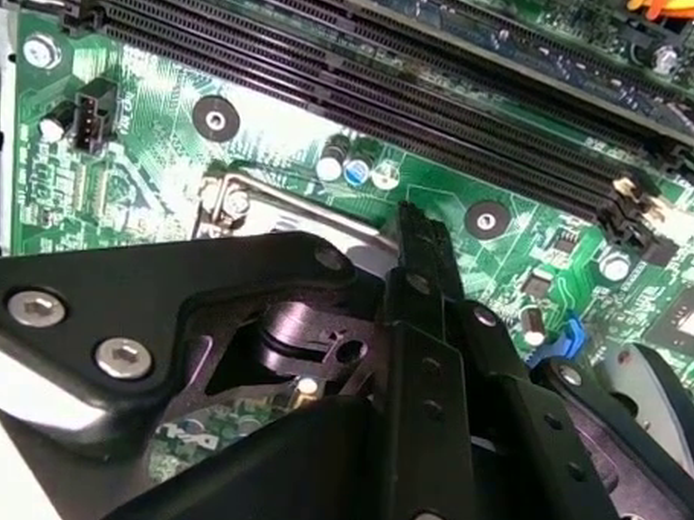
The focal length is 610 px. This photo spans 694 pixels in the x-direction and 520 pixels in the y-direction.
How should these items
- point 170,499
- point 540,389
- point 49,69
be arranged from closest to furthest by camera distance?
point 170,499 → point 540,389 → point 49,69

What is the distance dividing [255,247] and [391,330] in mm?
27

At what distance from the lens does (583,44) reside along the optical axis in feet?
0.45

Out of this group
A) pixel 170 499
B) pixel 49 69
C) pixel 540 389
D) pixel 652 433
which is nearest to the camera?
pixel 170 499

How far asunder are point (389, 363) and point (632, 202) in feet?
0.28

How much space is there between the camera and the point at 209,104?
0.15 metres

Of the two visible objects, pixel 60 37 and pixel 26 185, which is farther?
pixel 26 185

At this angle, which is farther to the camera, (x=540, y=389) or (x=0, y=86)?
(x=0, y=86)

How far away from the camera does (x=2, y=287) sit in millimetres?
72

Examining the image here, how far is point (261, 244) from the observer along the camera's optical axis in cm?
10.7

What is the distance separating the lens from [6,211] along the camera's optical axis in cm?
18.3

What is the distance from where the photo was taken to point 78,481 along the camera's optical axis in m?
0.07

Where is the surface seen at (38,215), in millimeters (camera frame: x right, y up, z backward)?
(-88, 13, -177)

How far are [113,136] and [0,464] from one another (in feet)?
0.36

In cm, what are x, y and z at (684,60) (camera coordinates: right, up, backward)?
(7.6, 4.5, -13.4)

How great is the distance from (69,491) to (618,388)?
130 mm

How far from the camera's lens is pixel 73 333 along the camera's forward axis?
0.232 feet

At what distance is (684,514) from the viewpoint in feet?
0.30

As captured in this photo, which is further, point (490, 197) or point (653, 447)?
point (490, 197)

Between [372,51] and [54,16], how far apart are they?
75mm

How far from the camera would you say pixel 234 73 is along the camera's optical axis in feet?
0.47

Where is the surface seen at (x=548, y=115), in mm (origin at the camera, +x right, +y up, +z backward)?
(48, 34, -143)

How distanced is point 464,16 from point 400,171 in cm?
4.4
